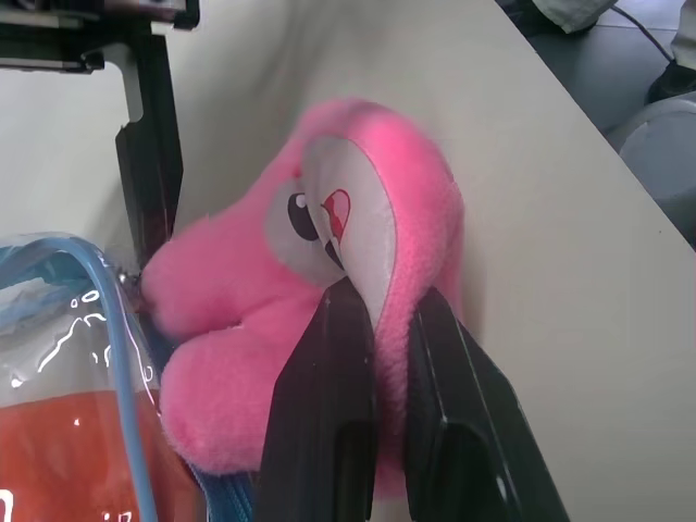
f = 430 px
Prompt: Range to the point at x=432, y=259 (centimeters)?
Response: 7.5 centimeters

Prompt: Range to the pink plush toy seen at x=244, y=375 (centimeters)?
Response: 9.1 centimeters

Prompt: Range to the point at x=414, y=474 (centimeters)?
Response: 6.6 centimeters

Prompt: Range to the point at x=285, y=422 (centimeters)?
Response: 6.0 centimeters

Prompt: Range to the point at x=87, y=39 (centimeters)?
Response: 12.7 centimeters

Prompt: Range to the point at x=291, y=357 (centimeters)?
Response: 6.6 centimeters

